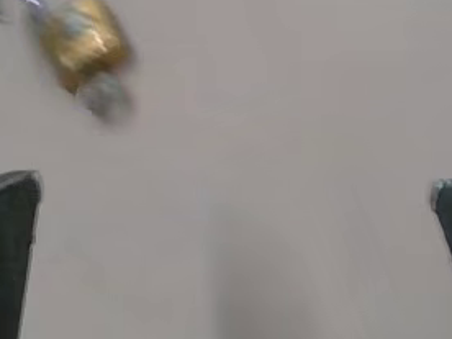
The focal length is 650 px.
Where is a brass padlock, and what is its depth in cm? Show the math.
Location: (85, 46)
Endpoints: (46, 56), (100, 0)
Apparent size = sqrt((100 - 46)^2 + (56 - 0)^2) = 78 px
True size: about 2.5 cm
Distance from the camera = focal length * true size / apparent size = 650 * 2.5 / 78 = 20.8 cm
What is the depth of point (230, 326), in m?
0.15
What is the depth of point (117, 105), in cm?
19.2
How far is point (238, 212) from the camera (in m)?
0.16
